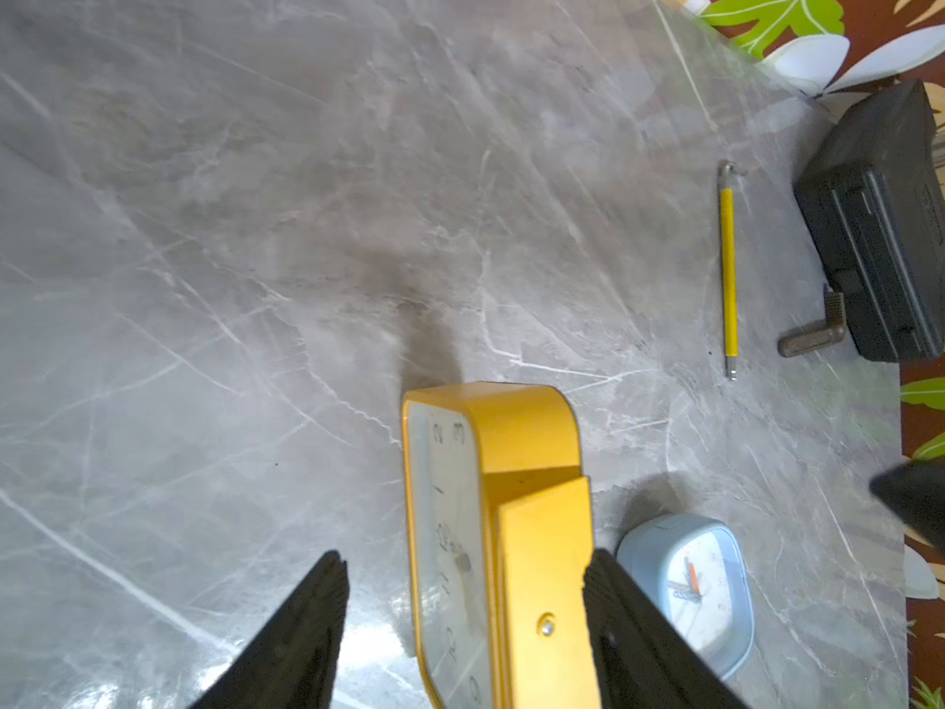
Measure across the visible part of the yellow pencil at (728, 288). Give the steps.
Actual size ≈ 18.5 cm
Opposite edges: (727, 161), (729, 378)
Apparent size = √((729 − 727)² + (378 − 161)²) = 217 px
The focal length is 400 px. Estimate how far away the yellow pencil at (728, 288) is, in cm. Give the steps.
Depth = focal length × actual size ÷ apparent size = 400 × 18.5 ÷ 217 = 34.1 cm
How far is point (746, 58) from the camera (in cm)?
39.7
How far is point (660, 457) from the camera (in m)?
0.31
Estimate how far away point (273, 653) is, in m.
0.07
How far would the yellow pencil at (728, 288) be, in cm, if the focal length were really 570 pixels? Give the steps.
Depth = focal length × actual size ÷ apparent size = 570 × 18.5 ÷ 217 = 48.6 cm
